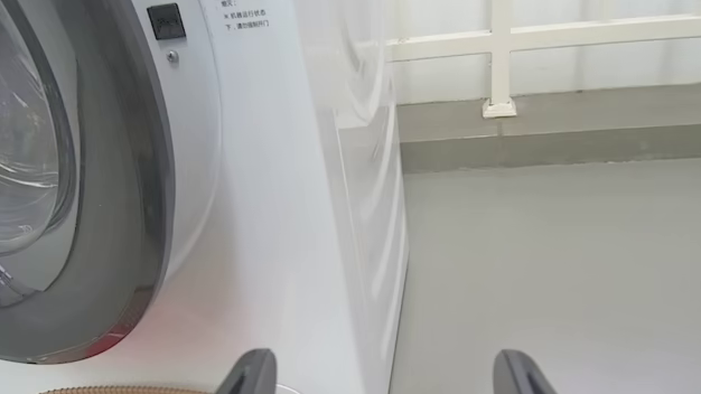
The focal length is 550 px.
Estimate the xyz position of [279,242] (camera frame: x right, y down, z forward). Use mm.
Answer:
(-61, 40, 466)

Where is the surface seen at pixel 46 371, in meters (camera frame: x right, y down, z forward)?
(-0.342, 0.195, 0.596)

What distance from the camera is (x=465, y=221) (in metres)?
1.039

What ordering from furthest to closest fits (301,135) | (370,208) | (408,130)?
(408,130) → (370,208) → (301,135)

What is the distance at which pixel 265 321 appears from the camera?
510 mm

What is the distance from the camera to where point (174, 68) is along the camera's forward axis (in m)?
0.430

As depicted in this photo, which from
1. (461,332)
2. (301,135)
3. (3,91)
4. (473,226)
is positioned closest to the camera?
(301,135)

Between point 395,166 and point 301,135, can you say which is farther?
point 395,166

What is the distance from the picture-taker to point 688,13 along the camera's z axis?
1.209 m

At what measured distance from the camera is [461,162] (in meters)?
1.239

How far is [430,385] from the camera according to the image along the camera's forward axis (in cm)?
68.1

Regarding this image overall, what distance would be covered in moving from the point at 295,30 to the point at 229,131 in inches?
3.62

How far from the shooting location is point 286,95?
407 mm

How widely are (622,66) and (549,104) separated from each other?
0.205 m

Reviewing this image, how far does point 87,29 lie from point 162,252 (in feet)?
0.538

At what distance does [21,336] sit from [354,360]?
0.313 meters

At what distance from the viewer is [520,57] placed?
1.364 m

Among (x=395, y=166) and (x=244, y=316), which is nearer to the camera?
(x=244, y=316)

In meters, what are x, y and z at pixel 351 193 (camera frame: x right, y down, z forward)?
(0.000, -0.002, 0.508)

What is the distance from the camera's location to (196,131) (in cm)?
44.8

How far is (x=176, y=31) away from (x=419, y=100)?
3.351 feet

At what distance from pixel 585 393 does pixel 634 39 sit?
2.786ft

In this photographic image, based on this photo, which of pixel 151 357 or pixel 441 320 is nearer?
pixel 151 357
